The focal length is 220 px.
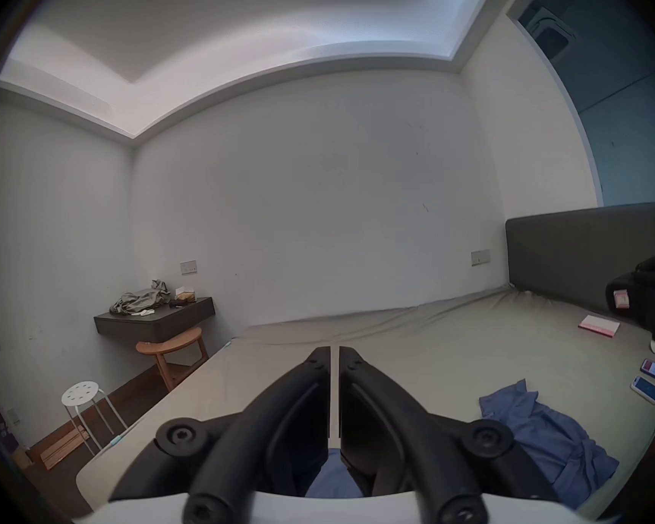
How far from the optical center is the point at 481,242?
1.288 metres

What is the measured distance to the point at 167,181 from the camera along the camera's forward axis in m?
1.456

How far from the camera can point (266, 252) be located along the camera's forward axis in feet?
4.664

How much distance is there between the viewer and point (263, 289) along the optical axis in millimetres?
1446

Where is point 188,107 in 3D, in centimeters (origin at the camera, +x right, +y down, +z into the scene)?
(-120.3, -129.9, 127.7)

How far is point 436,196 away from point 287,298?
1234mm

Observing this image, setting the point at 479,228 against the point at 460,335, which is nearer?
the point at 460,335

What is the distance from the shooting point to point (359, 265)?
4.512ft

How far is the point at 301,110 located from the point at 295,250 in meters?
1.035

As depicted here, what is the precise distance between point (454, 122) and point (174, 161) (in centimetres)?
232.1

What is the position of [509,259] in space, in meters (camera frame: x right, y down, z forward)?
(1.340, -0.009, 1.216)

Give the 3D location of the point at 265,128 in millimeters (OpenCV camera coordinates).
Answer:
(-463, -979, 1351)

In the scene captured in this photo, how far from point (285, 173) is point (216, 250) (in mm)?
751

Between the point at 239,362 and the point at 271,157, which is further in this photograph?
the point at 271,157

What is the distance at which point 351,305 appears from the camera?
1.401 metres

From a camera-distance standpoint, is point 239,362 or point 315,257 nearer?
point 239,362

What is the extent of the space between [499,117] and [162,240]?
2.834m

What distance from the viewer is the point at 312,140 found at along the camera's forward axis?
4.374 feet

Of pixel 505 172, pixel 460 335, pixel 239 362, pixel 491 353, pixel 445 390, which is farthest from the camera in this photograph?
pixel 505 172

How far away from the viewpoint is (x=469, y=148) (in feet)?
4.063

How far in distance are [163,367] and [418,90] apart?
250.0cm

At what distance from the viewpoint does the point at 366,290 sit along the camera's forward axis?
1.385 meters

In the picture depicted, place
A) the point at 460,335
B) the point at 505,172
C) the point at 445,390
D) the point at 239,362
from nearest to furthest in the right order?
the point at 445,390 → the point at 460,335 → the point at 239,362 → the point at 505,172
